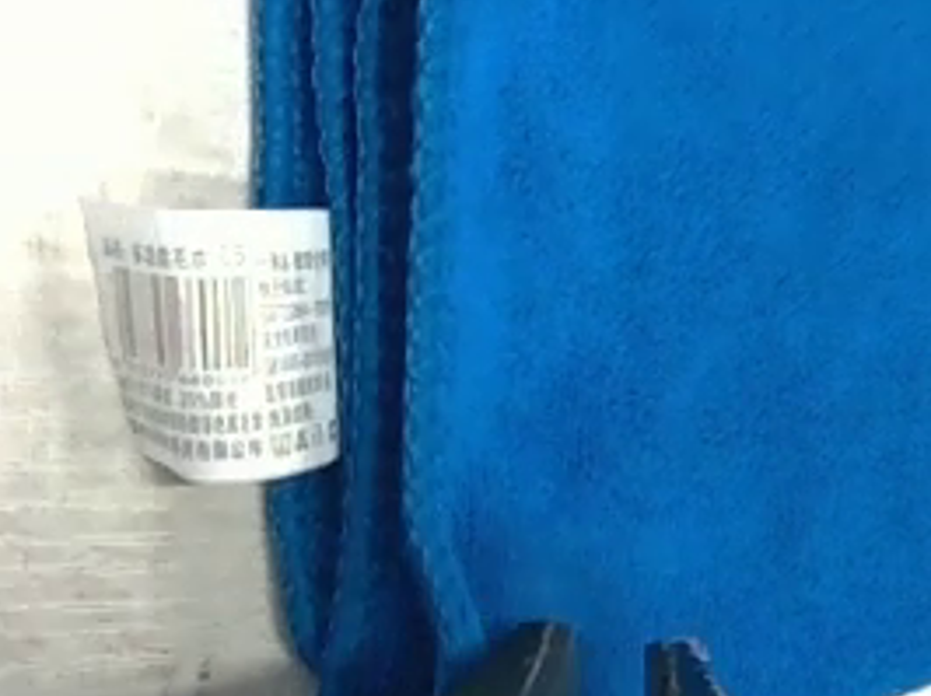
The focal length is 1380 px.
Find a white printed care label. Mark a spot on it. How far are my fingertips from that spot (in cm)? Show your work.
Where the fingertips would meet: at (604, 664), depth ≈ 14.9 cm
White printed care label: at (211, 337), depth ≈ 12.9 cm
Ahead = object depth - fingertip depth = 12.9 - 14.9 = -2.0 cm
Right of the fingertips ≈ -3.6 cm
Down from the fingertips ≈ -3.3 cm
Total distance = √(ahead² + right² + down²) = √((-2.0)² + (-3.6)² + (-3.3)²) = 5.3 cm
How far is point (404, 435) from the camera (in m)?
0.14
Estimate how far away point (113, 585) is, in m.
0.13
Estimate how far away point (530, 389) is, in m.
0.15
